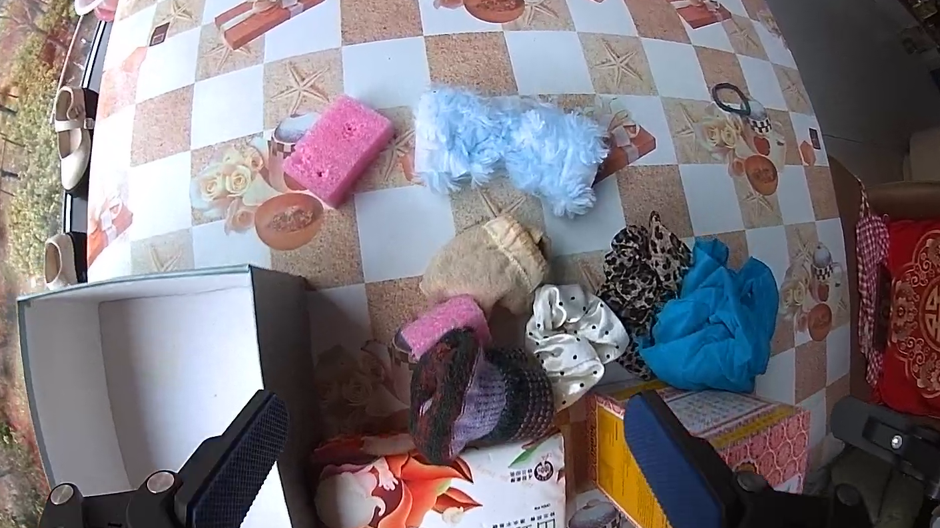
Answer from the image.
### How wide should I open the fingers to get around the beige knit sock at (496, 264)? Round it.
6 centimetres

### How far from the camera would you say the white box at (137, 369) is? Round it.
25 centimetres

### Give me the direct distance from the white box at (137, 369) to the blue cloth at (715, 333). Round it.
41 centimetres

